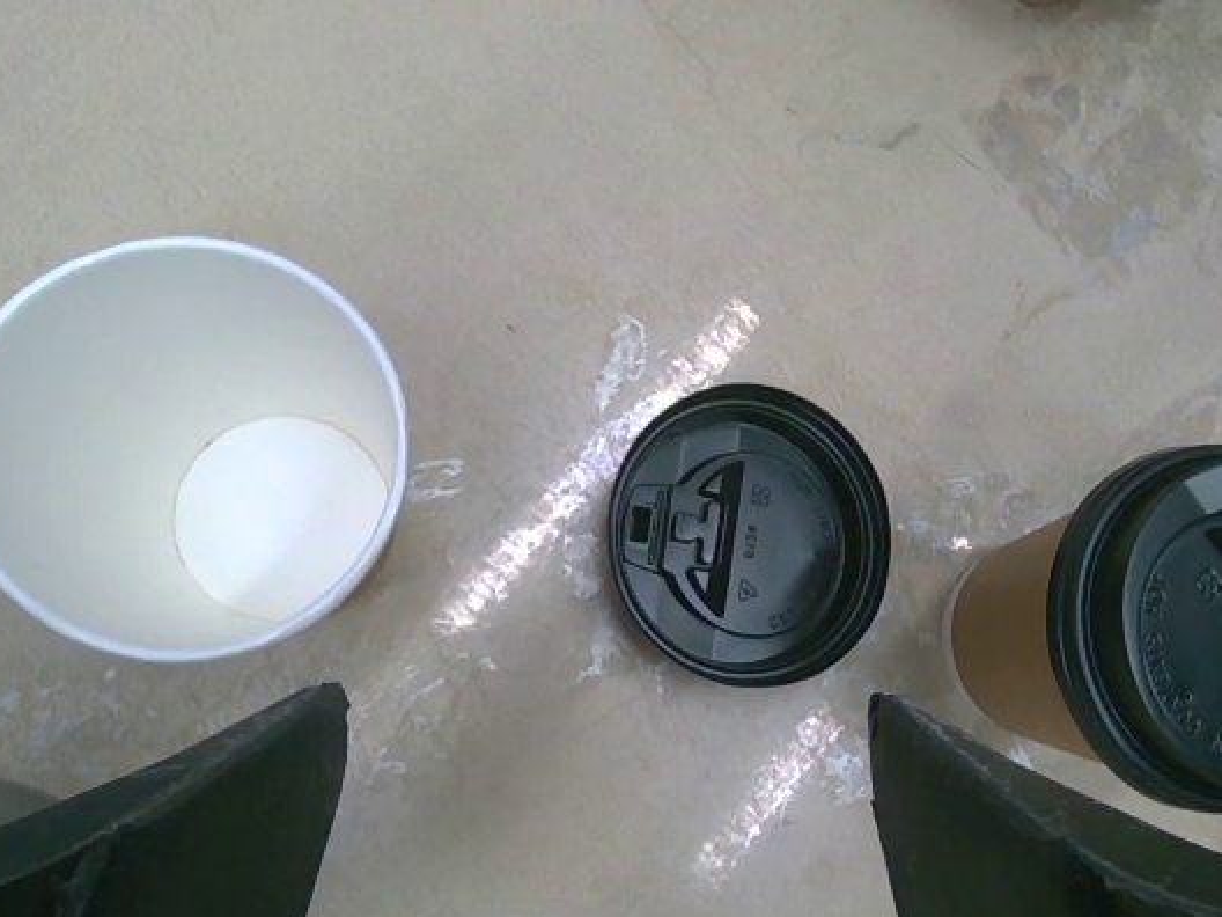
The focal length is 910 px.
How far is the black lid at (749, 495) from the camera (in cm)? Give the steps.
True size ≈ 9.1 cm
Edge pixels: (749, 385), (749, 684)
Size in pixels = 684 - 385 = 299 px
Depth = focal length * true size / size in pixels = 910 * 9.1 / 299 = 27.7 cm
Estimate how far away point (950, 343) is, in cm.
31.3
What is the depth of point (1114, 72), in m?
0.338
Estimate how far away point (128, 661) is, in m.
0.257
